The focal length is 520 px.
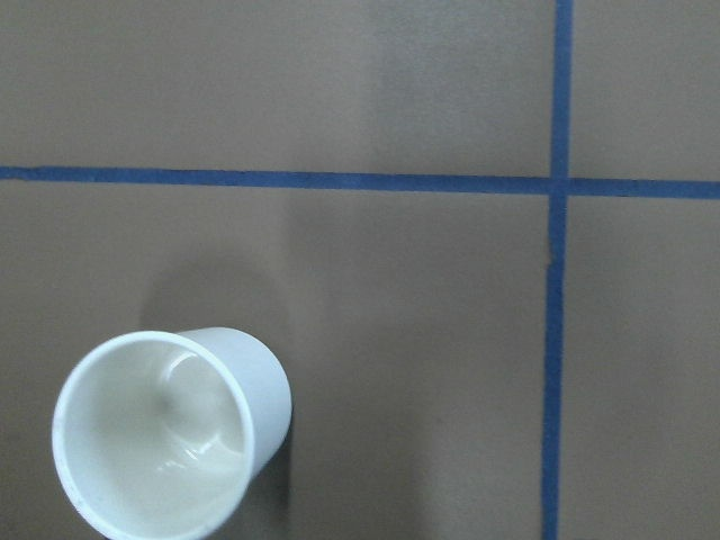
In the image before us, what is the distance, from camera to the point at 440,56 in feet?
1.005

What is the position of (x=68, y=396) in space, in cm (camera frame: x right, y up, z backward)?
(-13.3, -5.8, -23.6)

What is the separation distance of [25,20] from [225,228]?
7.70 inches

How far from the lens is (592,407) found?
0.291 meters

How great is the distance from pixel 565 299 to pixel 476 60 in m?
0.148

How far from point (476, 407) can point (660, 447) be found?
10.2 cm

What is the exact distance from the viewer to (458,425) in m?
0.300

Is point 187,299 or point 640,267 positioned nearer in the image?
point 640,267

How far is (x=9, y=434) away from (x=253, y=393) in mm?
196

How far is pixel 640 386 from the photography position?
0.288m

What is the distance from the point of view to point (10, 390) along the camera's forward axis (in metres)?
0.333

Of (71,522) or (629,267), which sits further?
(71,522)

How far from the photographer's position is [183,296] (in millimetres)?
322

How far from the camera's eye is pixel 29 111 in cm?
33.6

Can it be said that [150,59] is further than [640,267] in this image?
Yes

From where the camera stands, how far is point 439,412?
301mm

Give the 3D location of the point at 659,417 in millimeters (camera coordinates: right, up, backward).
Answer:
(165, -83, -287)

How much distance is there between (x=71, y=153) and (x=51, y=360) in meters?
0.133

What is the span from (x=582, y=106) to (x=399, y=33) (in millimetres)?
114

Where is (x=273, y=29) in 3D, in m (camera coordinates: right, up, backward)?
(-0.054, 0.146, -0.319)

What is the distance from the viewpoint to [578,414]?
0.958 feet
